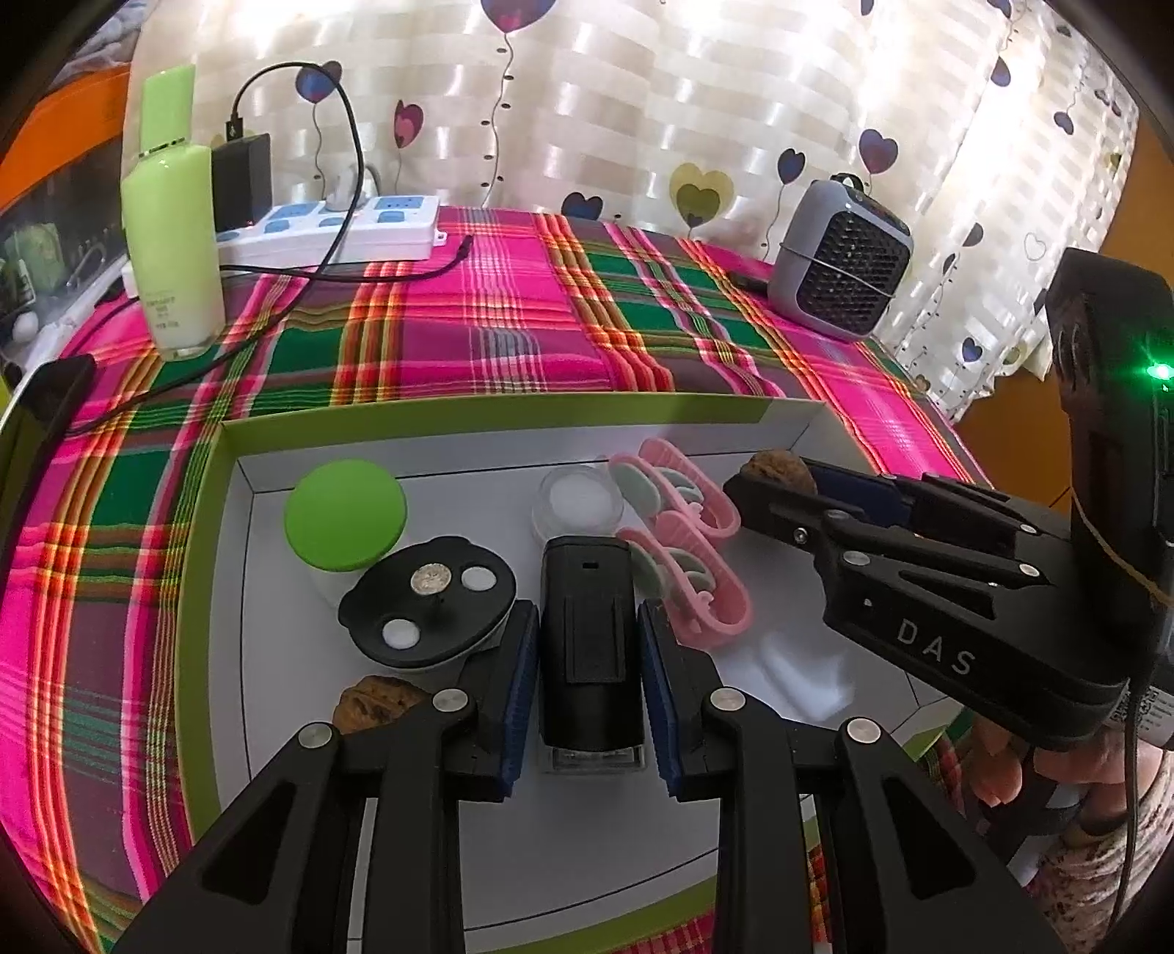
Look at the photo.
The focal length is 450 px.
[request] Given the green mushroom-shaped cap and the white lid, return the one closer to the camera.
[reply] The green mushroom-shaped cap is closer to the camera.
[request] Does a 5.8 cm opening suffice to grasp the white lid across its width? (yes/no)
[reply] yes
[request] Judging from the image, how far is the green mushroom-shaped cap seen at (345, 514) from the white tray seen at (470, 874) (centimetres)?
[reply] Looks like 9.8 cm.
[request] How far from the pink clips seen at (683, 558) is the white lid seen at (580, 503) (centimetres)?
[reply] About 3.7 cm, straight-line.
